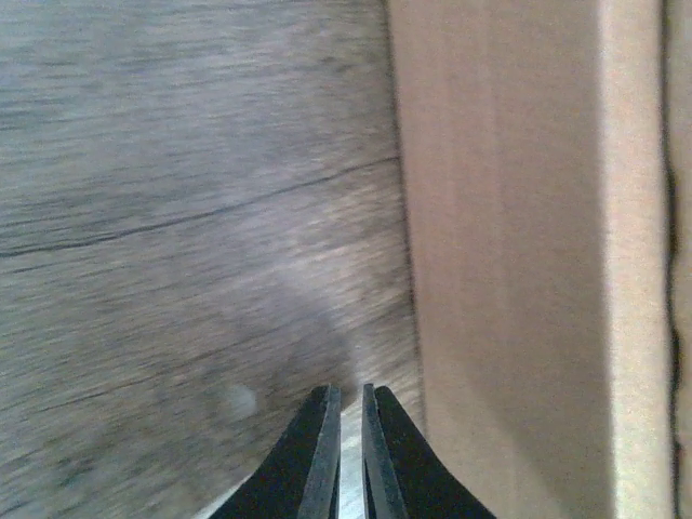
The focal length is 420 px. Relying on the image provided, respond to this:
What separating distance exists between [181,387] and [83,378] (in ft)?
0.057

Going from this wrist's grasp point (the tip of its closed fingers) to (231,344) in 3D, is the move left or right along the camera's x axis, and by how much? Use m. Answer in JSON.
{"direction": "left", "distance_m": 0.025}

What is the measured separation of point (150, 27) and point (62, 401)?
7.1 cm

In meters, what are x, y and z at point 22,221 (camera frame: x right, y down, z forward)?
(-0.055, -0.006, 0.071)

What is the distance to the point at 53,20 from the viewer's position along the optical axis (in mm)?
71

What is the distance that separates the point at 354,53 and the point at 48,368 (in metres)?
0.091

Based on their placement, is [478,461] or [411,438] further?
[478,461]

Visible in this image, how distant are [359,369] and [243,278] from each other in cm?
3.7

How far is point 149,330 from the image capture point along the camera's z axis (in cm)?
8.1

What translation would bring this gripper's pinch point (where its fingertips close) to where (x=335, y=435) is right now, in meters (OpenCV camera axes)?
(-0.003, 0.000, -0.012)

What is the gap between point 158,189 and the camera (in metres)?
0.081

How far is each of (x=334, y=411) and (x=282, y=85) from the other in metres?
0.070

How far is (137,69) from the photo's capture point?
0.255ft

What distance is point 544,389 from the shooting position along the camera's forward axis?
7.4 cm

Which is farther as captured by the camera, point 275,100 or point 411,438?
point 275,100

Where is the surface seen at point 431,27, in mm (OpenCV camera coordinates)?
(19, -50, 89)

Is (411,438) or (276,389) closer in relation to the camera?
(411,438)

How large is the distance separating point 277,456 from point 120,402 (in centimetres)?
3.6

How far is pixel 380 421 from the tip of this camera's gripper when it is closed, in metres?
0.019

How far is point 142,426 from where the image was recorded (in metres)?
0.081

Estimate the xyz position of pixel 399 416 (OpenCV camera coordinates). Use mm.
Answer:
(10, 29, 77)

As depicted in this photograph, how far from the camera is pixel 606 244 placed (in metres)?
0.061

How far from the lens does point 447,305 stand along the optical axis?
95 mm

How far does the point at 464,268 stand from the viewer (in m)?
0.088
